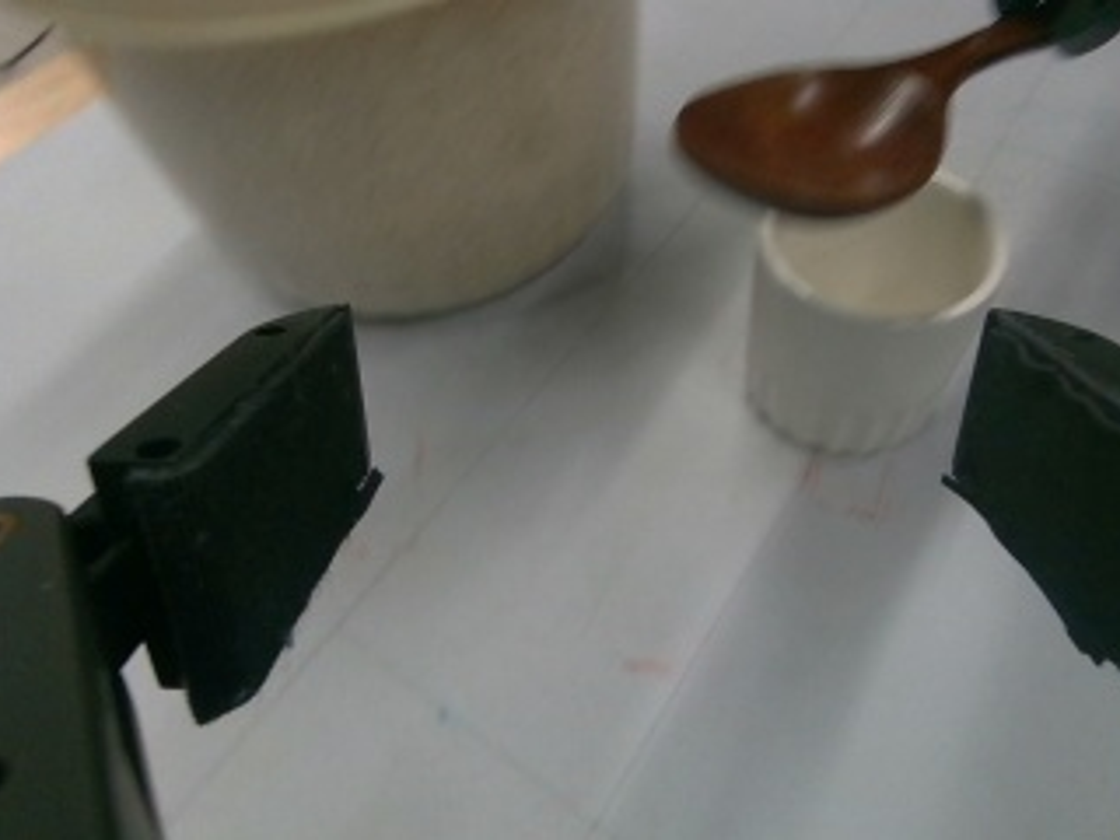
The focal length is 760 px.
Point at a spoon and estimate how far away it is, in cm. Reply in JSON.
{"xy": [820, 138], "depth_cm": 16.6}
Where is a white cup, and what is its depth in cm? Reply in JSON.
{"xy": [873, 288], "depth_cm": 24.5}
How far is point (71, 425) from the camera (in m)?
0.269
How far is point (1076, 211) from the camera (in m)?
0.295
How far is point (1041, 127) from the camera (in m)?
0.322
